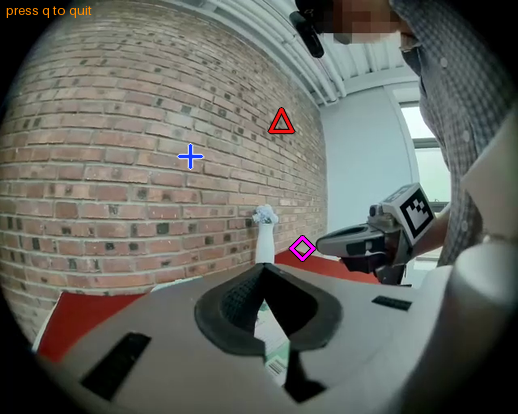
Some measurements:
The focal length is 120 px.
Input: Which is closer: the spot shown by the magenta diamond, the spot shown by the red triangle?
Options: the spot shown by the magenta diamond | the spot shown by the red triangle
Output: the spot shown by the red triangle
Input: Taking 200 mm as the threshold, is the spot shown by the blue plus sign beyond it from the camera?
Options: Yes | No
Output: Yes
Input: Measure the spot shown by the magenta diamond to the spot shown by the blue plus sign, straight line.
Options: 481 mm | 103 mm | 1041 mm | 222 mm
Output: 1041 mm
